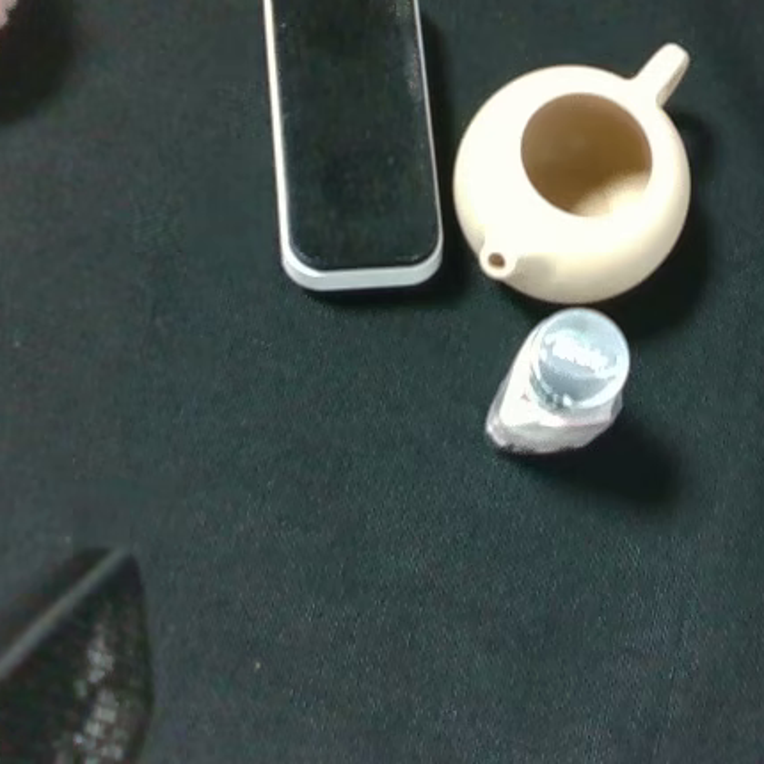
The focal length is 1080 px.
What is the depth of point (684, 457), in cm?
42.0
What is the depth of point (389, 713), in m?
0.377
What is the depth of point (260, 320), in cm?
40.7
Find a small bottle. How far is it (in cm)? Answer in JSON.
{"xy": [564, 377], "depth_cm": 33.6}
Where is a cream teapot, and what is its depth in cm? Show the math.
Location: (576, 182)
Endpoints: (453, 176), (688, 173)
Span in pixels = √((688 − 453)² + (176 − 173)²) = 235 px
Physical span ≈ 8.6 cm
Depth = focal length × physical span / span in pixels = 1080 × 8.6 / 235 = 39.5 cm
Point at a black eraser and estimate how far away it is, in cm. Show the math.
Location: (352, 123)
Endpoints: (272, 128), (430, 117)
Span in pixels = √((430 − 272)² + (128 − 117)²) = 158 px
Physical span ≈ 5.9 cm
Depth = focal length × physical span / span in pixels = 1080 × 5.9 / 158 = 40.3 cm
